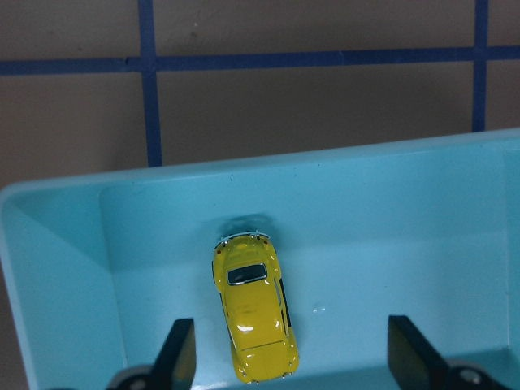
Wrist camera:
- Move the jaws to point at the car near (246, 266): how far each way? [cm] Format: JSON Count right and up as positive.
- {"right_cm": -2, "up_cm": 0}
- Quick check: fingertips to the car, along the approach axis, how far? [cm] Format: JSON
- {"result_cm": 9}
